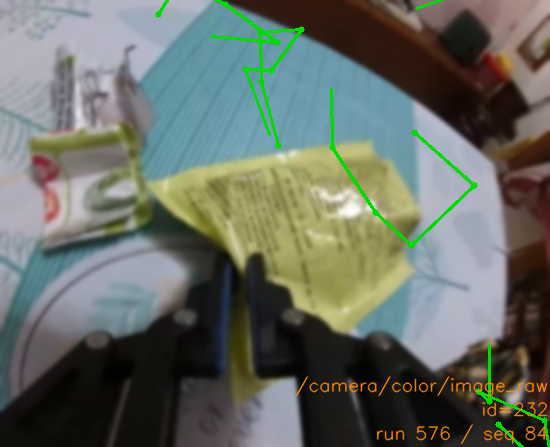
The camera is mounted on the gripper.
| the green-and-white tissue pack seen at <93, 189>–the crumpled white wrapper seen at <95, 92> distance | 0.063 metres |
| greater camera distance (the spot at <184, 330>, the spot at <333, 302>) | the spot at <333, 302> |
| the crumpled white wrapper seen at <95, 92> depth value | 0.125 metres |
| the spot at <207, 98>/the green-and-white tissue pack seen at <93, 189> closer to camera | the green-and-white tissue pack seen at <93, 189> |
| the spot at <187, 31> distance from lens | 0.158 metres |
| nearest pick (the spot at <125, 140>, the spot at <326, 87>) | the spot at <125, 140> |
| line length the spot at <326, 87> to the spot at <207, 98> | 0.091 metres |
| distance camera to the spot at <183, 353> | 0.066 metres |
